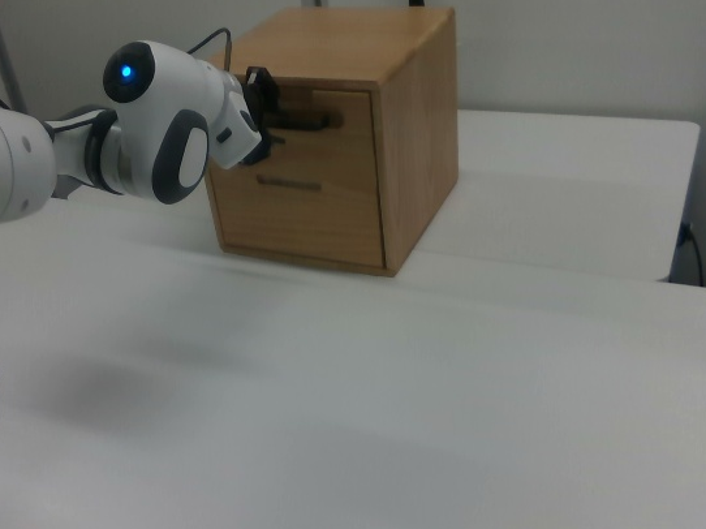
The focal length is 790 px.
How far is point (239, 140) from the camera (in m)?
0.980
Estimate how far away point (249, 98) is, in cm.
103.7
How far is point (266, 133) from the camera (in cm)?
112.3
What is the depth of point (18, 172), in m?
0.701
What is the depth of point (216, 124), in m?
0.982
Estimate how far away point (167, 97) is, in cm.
88.1
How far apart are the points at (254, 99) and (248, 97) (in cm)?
1.6
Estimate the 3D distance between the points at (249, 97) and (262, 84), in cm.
8.8
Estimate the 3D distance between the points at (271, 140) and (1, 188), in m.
0.517
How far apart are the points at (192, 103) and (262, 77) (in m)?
0.208
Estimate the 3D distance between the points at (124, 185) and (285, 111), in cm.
33.5
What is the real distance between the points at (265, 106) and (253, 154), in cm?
6.9
